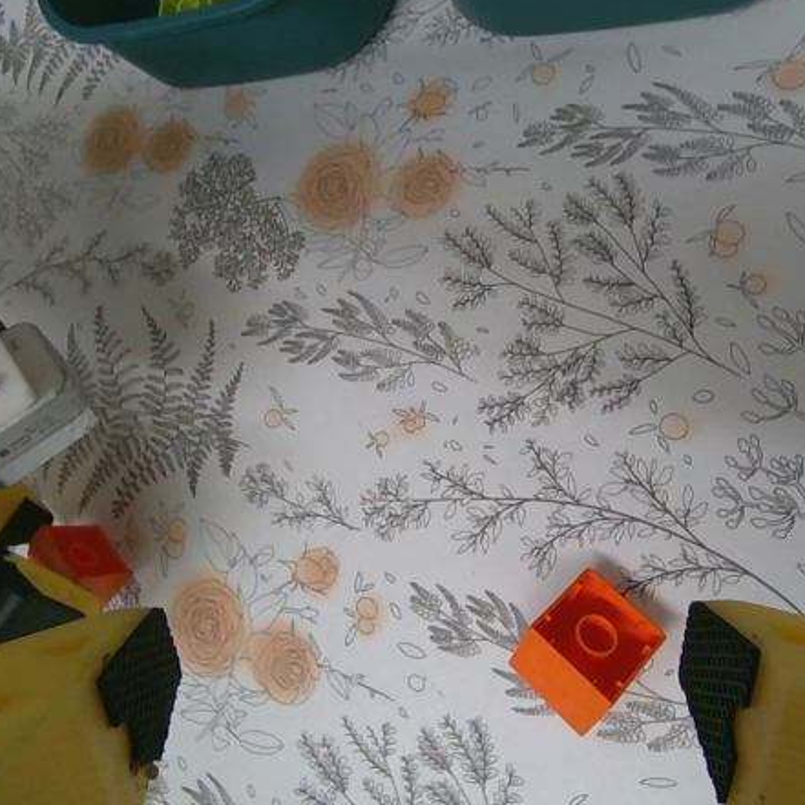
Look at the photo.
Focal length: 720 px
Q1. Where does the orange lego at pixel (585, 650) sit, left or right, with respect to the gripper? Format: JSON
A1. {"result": "right"}

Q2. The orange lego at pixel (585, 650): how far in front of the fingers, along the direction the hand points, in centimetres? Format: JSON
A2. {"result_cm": 9}

